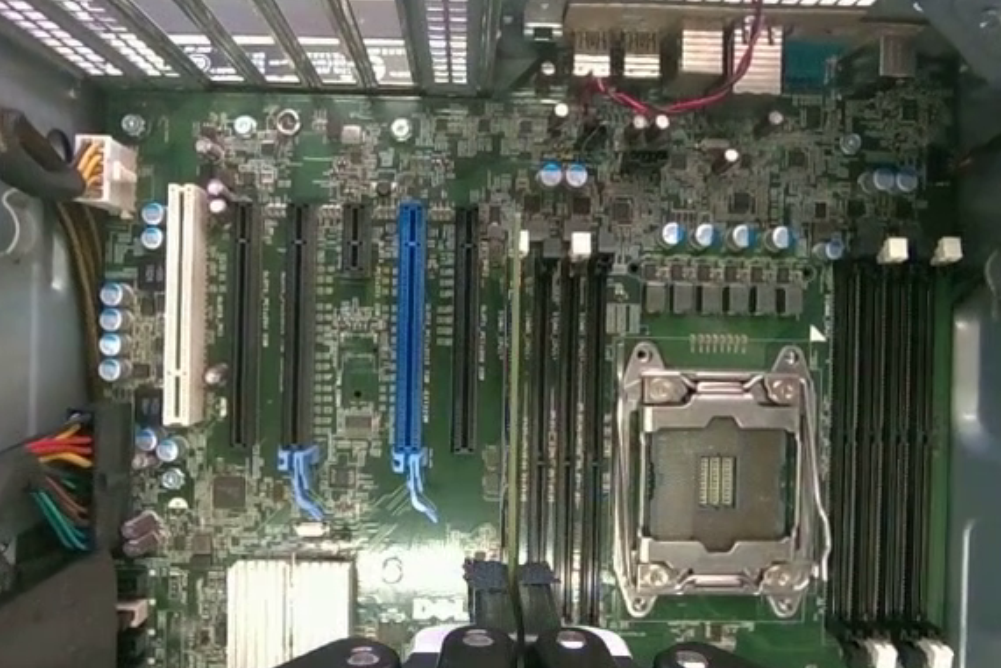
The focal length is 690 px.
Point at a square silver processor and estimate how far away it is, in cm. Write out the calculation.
Position in the image: (719, 512)
Opposite edges: (721, 370), (721, 593)
Size in pixels = 593 - 370 = 223 px
Physical size ≈ 8.3 cm
Distance = focal length · physical size / size in pixels = 690 · 8.3 / 223 = 25.7 cm
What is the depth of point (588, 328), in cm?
25.9
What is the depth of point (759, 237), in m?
0.261
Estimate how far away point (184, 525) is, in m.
0.257
